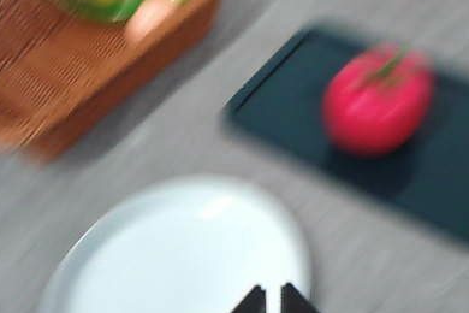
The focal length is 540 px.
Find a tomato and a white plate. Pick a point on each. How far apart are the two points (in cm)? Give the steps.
Tomato: at (377, 100), depth ≈ 41.5 cm
White plate: at (142, 290), depth ≈ 40.5 cm
Offset across the image ≈ 22.8 cm
Depth offset = 41.5 − 40.5 = 1.0 cm
Distance = √(offset across the image² + depth offset²) = √(22.8² + 1.0²) = 22.8 cm
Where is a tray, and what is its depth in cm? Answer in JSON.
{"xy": [24, 76], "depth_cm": 57.2}
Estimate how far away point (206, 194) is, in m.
0.44
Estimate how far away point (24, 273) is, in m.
0.43
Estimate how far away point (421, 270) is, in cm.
39.6
